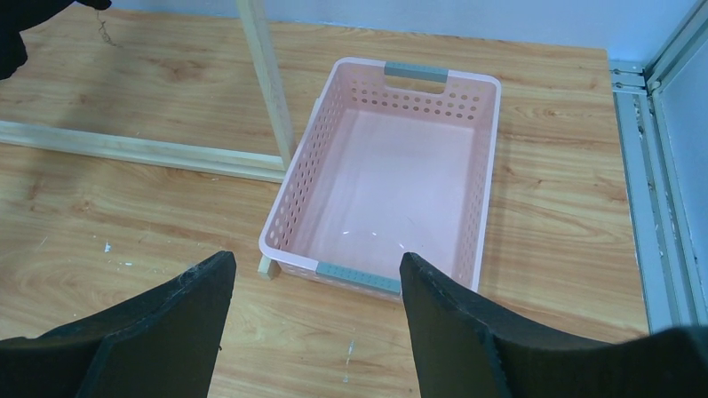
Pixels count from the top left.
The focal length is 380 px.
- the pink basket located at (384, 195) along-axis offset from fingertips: 24.9 cm
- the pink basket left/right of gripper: right
